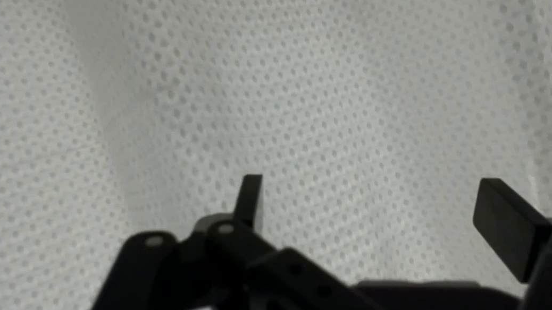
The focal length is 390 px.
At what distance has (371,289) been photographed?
9.0 centimetres

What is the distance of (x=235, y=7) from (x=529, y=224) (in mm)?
182

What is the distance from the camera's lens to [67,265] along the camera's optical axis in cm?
25.2

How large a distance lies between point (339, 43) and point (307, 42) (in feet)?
0.080

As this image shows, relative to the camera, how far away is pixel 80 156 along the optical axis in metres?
0.268

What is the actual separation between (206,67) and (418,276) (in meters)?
0.184

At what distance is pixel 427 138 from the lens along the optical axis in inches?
9.26

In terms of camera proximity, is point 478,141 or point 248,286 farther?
point 478,141

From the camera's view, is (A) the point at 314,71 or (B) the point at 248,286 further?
(A) the point at 314,71

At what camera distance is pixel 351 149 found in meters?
0.241

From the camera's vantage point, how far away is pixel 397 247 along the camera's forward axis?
24.6 cm

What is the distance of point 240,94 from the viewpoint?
0.210 meters

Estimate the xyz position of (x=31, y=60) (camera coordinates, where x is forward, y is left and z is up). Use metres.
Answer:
(0.266, 0.160, 0.062)

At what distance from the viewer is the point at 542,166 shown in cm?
18.2

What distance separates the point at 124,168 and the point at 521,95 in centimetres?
22.4

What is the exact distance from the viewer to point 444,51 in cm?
21.1

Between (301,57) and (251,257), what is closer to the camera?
(251,257)

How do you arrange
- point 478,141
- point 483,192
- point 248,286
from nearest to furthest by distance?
point 248,286, point 483,192, point 478,141

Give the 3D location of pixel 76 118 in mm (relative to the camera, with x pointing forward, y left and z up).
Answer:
(271, 133, 25)

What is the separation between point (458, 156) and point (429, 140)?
0.020 m

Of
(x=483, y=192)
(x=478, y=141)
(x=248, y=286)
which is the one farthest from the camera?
(x=478, y=141)

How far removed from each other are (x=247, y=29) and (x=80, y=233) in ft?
0.550

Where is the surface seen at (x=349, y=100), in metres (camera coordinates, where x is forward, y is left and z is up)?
(0.248, -0.047, 0.035)
